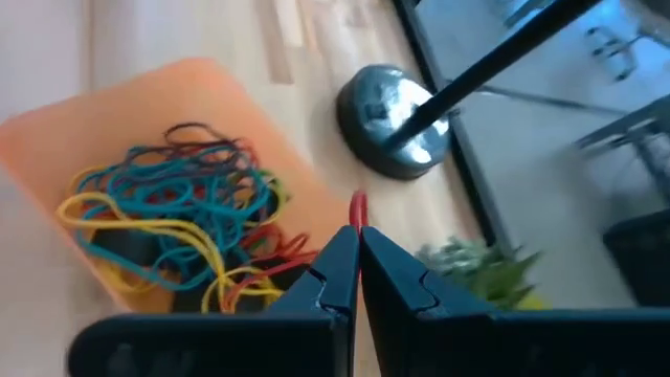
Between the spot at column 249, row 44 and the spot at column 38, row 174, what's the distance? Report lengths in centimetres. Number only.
20.6
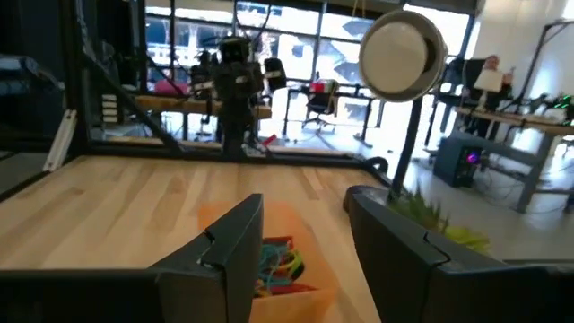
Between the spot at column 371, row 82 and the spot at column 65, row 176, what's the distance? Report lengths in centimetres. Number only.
60.1
